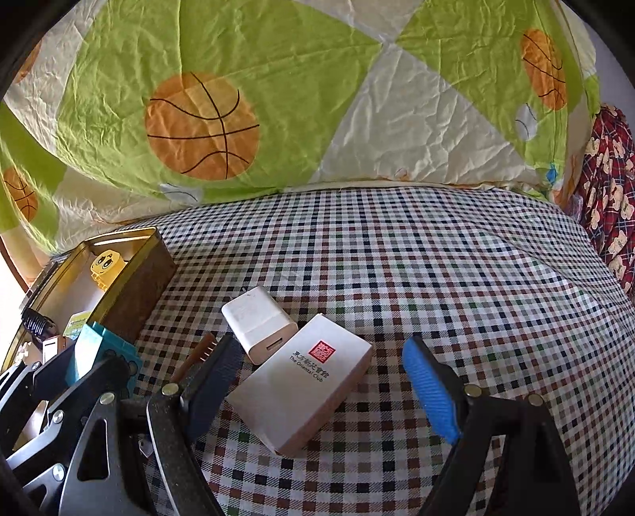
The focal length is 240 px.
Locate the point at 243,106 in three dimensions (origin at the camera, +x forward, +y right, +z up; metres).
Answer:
(0.225, -0.089, 0.193)

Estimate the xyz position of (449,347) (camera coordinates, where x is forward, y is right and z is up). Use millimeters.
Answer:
(146, 88, -51)

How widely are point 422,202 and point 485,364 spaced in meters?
0.222

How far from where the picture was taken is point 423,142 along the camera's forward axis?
0.885ft

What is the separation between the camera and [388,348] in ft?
0.501

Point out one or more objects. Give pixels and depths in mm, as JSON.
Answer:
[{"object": "white cardboard box", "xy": [301, 380], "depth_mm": 115}, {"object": "checked cloth", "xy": [436, 278], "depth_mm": 195}, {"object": "white plastic charger", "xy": [258, 318], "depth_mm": 154}]

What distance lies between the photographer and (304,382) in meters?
0.115

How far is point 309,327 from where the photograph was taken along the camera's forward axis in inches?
5.52

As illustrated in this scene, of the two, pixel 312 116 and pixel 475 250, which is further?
pixel 312 116

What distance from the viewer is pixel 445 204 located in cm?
28.3

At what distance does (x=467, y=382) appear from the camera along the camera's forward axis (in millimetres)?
124

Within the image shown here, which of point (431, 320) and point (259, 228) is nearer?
point (431, 320)

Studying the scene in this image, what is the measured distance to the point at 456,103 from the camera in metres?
0.227

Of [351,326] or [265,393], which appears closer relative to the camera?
[265,393]

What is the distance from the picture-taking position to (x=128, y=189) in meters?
0.284

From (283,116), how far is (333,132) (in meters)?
0.063

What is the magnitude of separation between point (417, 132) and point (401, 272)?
199 mm

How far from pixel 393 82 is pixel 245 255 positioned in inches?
10.52
